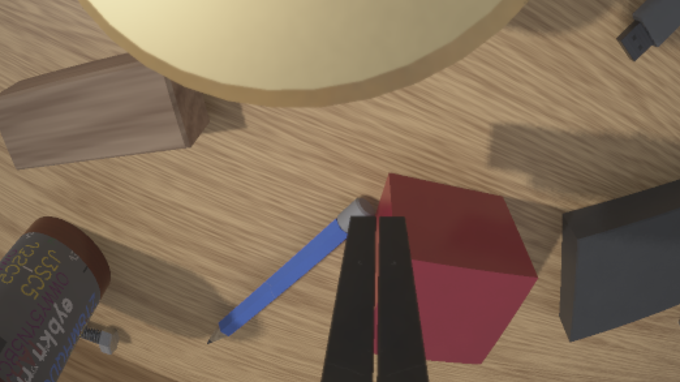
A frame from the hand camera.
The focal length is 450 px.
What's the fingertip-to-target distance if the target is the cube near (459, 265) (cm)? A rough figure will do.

Estimated at 5 centimetres.

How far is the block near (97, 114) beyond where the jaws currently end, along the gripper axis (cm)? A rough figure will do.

5 centimetres or so.

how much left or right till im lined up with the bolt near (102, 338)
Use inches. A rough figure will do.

Should be 7 inches left.

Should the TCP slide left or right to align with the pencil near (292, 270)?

I'd say left.

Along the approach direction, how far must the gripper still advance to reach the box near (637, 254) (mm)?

61 millimetres along the approach axis.

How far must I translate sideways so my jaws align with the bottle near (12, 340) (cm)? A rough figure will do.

It comes to 16 centimetres left.

